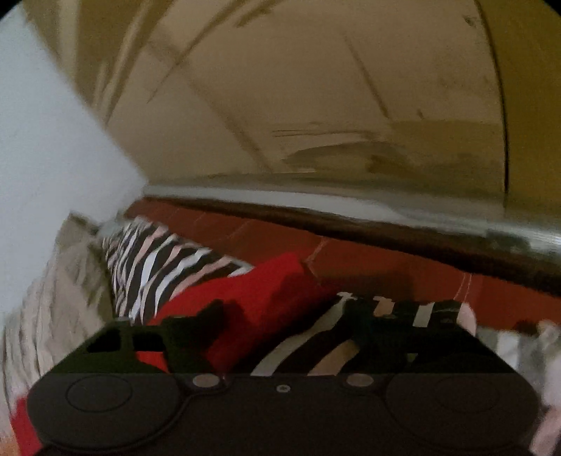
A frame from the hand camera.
**Question:** point (179, 128) further than 100 cm from cam
(yes/no)
**Answer:** no

**Question:** Point (292, 234) is how far from the camera? Use a full sentence.
**Answer:** The distance between the lens and point (292, 234) is 31.4 cm.

**Question:** How far is point (483, 99) from where the picture was taken? Use a full sentence.
**Answer:** Along the camera's viewing axis, point (483, 99) is 14.6 cm out.

**Question:** Which is nearest the camera out of point (155, 293) and point (273, 221)? Use a full sentence.
**Answer:** Comparing how far point (155, 293) and point (273, 221) are from the camera, the nearer is point (155, 293).

**Question:** I want to know how far point (372, 132) is from the camera. Use a full sentence.
**Answer:** Point (372, 132) has a depth from the camera of 26.0 cm.

**Question:** Point (368, 149) is how far from the camera? Use a full sentence.
**Answer:** The range from the camera to point (368, 149) is 28.3 cm.

